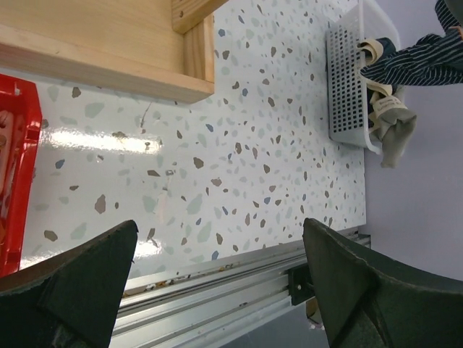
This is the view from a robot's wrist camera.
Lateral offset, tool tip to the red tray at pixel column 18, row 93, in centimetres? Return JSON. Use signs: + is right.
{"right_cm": -17.0}
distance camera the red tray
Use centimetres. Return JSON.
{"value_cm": 22.9}
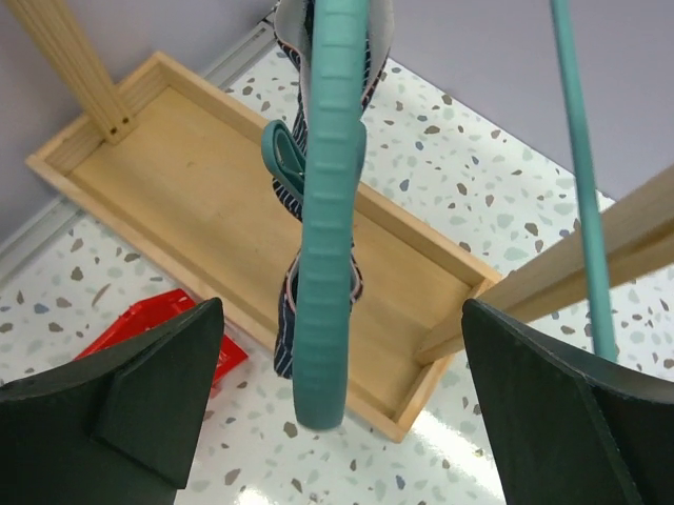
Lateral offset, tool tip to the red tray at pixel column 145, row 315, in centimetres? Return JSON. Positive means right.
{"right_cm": -21.8}
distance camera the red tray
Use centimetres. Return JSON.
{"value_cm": 45.3}
